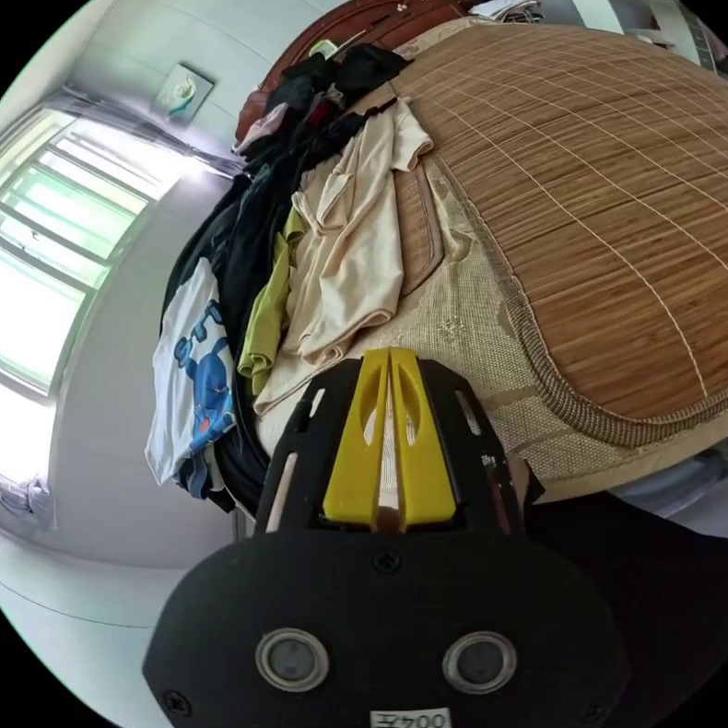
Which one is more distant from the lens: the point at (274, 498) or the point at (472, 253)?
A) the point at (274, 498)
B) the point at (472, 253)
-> B
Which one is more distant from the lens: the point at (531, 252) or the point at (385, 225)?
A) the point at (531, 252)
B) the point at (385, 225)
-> B
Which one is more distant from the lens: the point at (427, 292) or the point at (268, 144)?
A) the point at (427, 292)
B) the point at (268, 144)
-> B
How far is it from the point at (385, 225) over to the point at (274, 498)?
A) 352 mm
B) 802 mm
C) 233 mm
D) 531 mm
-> A
